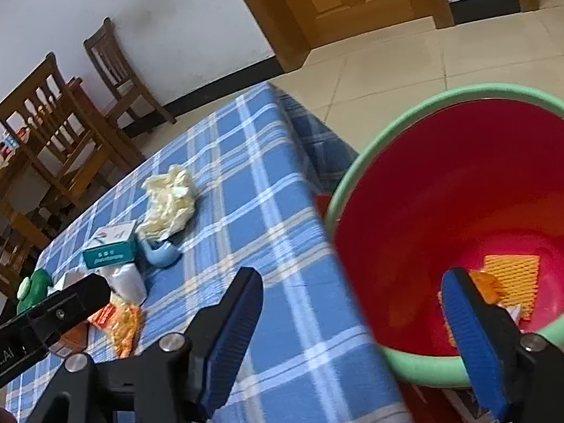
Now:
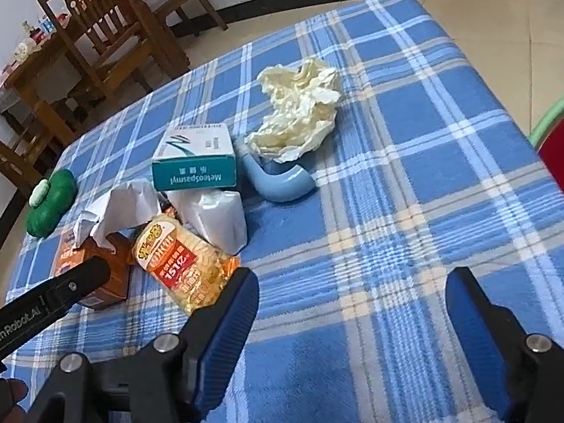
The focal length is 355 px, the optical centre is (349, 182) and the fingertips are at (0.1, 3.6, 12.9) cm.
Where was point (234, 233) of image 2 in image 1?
[137, 290]
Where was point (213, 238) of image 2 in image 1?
[125, 295]
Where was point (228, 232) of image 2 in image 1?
[133, 290]
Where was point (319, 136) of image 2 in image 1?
[180, 219]
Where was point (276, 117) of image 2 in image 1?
[152, 211]
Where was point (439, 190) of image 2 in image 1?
[244, 242]
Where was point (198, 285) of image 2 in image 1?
[116, 324]
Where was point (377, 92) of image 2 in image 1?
[224, 178]
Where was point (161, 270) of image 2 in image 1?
[98, 320]
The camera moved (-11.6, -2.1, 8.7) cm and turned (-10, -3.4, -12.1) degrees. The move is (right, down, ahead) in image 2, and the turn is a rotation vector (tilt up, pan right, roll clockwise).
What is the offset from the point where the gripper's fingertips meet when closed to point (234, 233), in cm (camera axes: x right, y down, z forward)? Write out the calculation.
Same point in image 1: (137, 290)
Lens distortion: too large to triangulate
Depth ≈ 19.3 cm
Right of the camera ≈ -6.6 cm
Down from the camera ≈ 2.9 cm
From the fingertips = (right, down, depth) - fingertips = (-6.6, 2.9, 19.3) - (0.1, 3.6, 12.9) = (-6.7, -0.7, 6.4) cm
Between the fingers? no
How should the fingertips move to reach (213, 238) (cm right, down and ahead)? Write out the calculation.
Same point in image 1: (125, 295)
Lens distortion: too large to triangulate
Depth ≈ 19.0 cm
Right of the camera ≈ -7.8 cm
Down from the camera ≈ 3.2 cm
From the fingertips = (right, down, depth) - fingertips = (-7.8, 3.2, 19.0) - (0.1, 3.6, 12.9) = (-7.9, -0.4, 6.1) cm
Between the fingers? no
